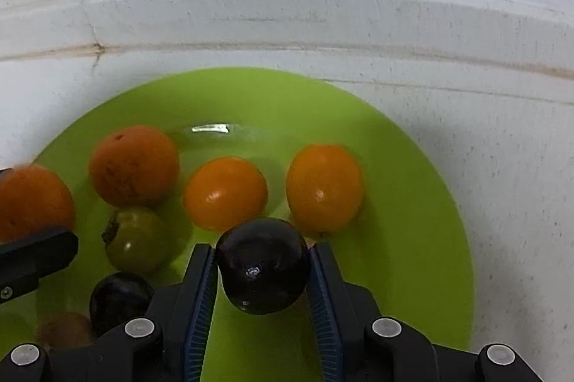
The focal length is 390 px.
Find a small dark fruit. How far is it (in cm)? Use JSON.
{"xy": [261, 255], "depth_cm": 10.6}
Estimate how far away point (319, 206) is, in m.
0.146
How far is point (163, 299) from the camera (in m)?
0.091
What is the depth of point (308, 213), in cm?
14.8
